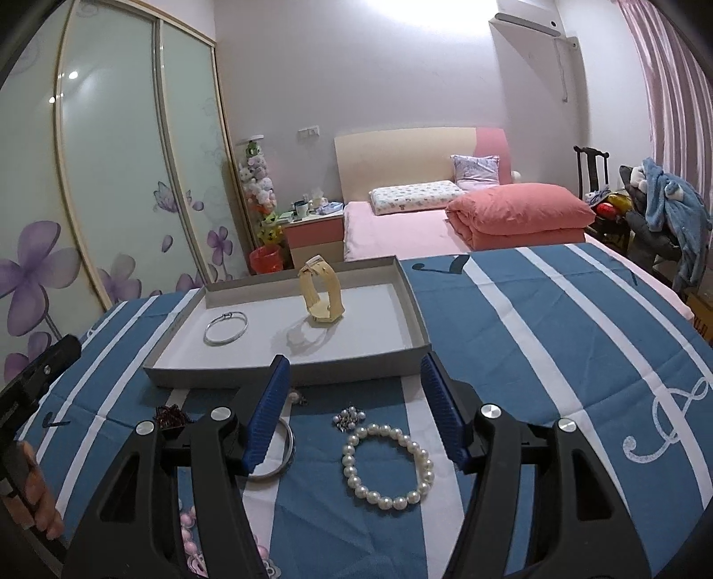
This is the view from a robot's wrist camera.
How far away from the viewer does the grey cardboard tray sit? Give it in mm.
Seen from the camera, the grey cardboard tray lies at a depth of 299 mm.
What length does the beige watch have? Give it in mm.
From one end to the other, the beige watch is roughly 82 mm.
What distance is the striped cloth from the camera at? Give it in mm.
The striped cloth sits 250 mm from the camera.
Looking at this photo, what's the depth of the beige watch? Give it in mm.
The beige watch is at a depth of 342 mm.
